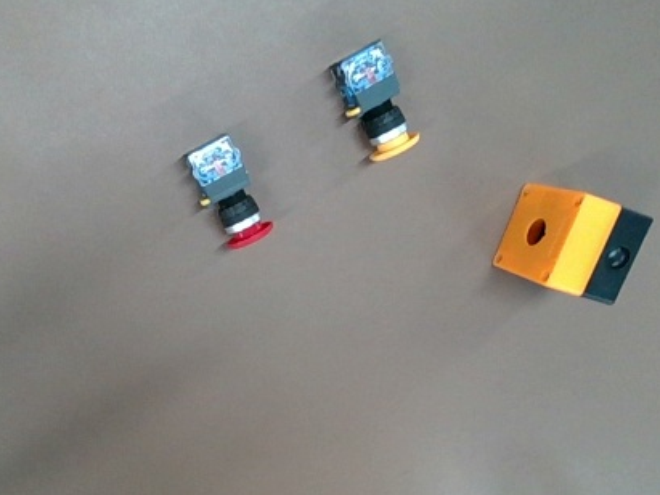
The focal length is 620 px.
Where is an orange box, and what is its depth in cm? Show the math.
Pixel: (570, 238)
Opposite edges: (509, 216), (630, 265)
Apparent span = √((630 - 509)² + (265 - 216)²) = 131 px
True span ≈ 9.7 cm
Depth = focal length × true span / apparent span = 620 × 9.7 / 131 = 45.9 cm
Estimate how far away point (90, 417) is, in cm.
50.6
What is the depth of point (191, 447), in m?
0.533
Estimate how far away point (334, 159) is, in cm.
47.5
